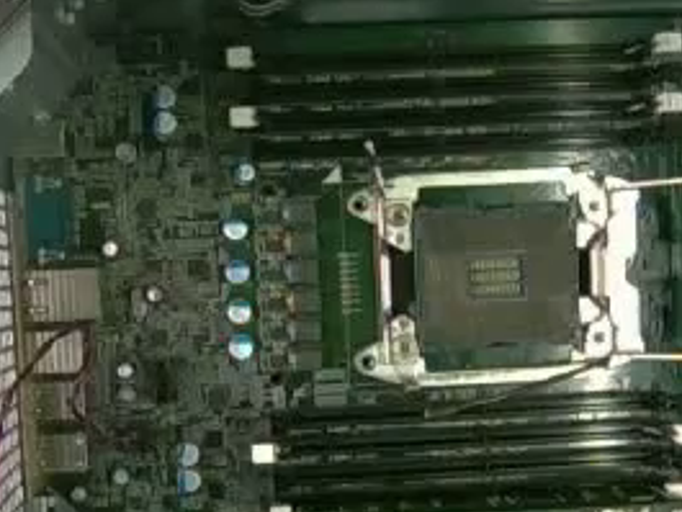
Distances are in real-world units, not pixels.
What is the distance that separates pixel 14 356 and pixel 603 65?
22.7cm

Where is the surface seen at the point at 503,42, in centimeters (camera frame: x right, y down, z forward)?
(5.7, -7.5, 36.9)

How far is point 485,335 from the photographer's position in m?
0.365

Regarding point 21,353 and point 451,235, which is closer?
point 21,353

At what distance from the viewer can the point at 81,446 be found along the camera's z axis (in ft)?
1.096

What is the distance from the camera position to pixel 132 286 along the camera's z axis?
35.2 cm

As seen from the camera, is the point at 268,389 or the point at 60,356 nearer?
the point at 60,356

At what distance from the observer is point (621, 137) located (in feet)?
1.220

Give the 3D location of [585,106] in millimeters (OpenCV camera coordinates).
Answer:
(86, -53, 371)

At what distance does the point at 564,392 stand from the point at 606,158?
8.5cm

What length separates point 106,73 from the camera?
35.4 cm

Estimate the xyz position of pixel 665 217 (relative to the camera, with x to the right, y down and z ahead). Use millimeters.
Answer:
(116, -13, 376)

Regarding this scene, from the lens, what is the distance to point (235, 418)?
1.167ft

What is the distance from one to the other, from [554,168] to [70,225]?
0.172 meters

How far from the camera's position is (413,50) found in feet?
1.198

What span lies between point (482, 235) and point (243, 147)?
0.090m

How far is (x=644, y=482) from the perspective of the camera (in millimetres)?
362

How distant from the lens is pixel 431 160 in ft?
1.200

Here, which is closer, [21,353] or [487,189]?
[21,353]

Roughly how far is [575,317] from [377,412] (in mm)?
78

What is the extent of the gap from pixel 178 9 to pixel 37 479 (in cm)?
15.9
